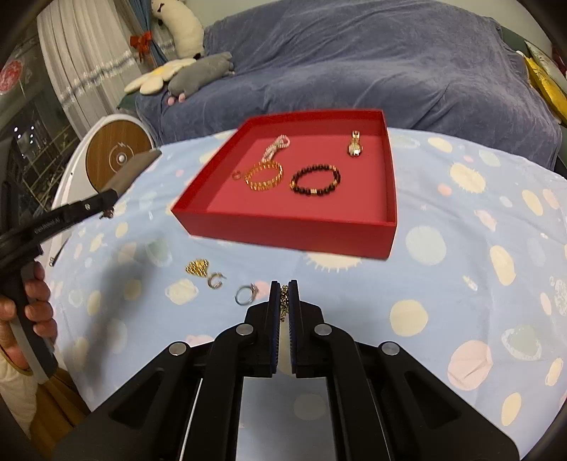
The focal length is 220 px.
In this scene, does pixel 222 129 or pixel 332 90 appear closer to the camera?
pixel 332 90

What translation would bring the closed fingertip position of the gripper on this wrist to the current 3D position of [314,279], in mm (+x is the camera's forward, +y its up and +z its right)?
(66, -9, 27)

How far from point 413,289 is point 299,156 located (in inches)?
9.82

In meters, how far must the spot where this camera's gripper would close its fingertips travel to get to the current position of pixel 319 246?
0.08

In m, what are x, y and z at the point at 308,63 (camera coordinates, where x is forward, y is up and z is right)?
(0.852, 0.833, 0.121)

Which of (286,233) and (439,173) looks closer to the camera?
(286,233)

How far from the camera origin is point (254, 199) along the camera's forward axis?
0.937 ft

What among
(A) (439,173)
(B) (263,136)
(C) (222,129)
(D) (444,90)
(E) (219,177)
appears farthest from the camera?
(C) (222,129)

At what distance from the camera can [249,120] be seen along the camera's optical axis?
0.36 metres

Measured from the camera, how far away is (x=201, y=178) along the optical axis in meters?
0.28

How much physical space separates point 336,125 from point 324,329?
0.34 metres

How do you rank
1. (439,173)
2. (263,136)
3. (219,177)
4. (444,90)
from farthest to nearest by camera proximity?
1. (444,90)
2. (263,136)
3. (219,177)
4. (439,173)

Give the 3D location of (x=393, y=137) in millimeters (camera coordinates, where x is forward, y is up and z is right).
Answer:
(315, 158, 187)

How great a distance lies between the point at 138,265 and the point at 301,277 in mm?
232

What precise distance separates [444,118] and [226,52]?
127.0cm

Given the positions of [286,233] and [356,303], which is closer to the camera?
[356,303]

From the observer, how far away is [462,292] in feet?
0.47

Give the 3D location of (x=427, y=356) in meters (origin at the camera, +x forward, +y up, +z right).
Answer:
(0.124, -0.100, 0.115)

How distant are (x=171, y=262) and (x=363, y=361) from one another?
25.0 centimetres

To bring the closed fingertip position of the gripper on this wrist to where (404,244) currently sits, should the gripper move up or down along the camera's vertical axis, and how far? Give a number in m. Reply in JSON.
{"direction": "up", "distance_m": 0.023}

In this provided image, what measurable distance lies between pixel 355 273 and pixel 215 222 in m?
0.15

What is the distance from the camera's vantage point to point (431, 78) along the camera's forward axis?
534mm

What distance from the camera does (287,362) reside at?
15.2 centimetres

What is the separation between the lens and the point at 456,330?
127mm

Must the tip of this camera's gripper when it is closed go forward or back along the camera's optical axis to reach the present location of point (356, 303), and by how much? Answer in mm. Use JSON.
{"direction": "forward", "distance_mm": 42}

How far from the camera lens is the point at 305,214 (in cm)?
24.8

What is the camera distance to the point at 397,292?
16.7 centimetres
